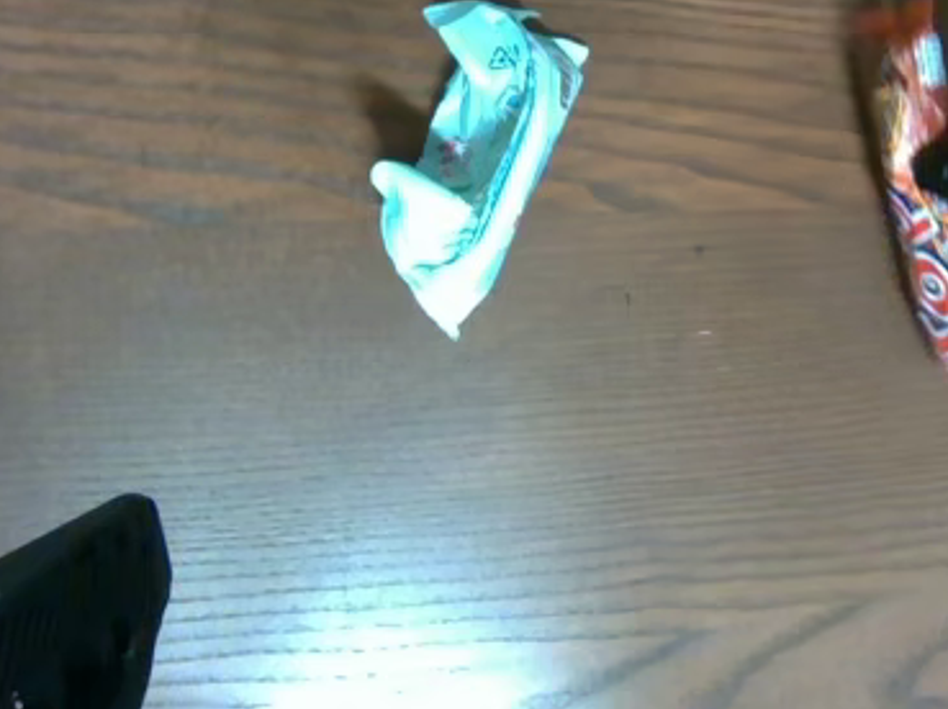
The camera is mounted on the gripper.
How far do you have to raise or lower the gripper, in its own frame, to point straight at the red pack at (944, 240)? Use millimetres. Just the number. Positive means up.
-85

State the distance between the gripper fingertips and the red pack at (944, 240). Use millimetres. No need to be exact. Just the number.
322

